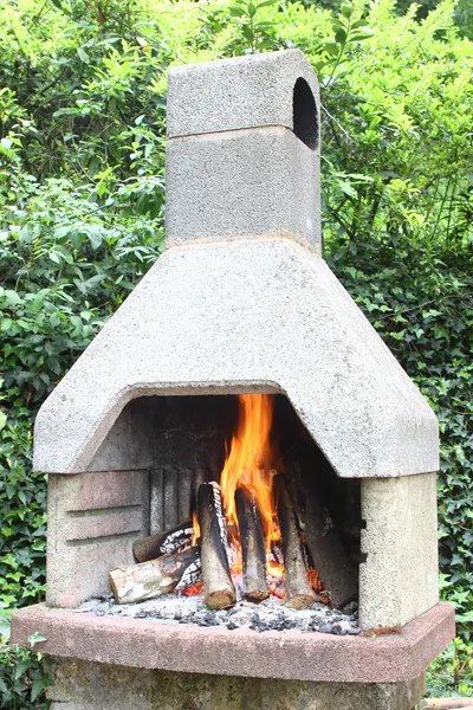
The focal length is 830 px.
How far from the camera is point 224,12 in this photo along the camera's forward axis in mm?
5770

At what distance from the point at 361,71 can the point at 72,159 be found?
2.00 metres

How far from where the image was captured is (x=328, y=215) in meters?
5.36

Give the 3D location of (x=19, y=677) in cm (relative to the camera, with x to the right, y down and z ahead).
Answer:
(-97, 145, 374)

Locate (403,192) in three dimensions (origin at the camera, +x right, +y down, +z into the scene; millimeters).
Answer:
(1062, -1032, 5281)

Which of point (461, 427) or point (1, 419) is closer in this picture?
point (1, 419)

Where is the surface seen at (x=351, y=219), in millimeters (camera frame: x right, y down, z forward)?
(744, -874, 5371)

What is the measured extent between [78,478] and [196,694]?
2.98 ft

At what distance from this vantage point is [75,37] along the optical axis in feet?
19.0

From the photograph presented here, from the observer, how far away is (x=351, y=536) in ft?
12.2

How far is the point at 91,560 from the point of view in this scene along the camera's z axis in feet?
10.9

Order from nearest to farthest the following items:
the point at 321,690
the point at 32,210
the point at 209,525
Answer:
the point at 321,690
the point at 209,525
the point at 32,210

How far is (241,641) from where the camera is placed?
2758 mm

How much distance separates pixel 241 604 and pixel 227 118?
6.50 ft

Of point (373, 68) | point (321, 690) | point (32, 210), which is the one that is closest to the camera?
point (321, 690)

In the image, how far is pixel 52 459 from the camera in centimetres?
316

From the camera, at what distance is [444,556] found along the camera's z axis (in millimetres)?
4676

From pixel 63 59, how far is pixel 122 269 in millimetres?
1909

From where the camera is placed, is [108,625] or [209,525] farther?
[209,525]

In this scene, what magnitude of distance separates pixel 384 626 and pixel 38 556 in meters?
2.10

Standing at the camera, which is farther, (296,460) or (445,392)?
(445,392)

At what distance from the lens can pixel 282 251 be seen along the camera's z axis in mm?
3260

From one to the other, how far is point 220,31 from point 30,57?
1.33 metres
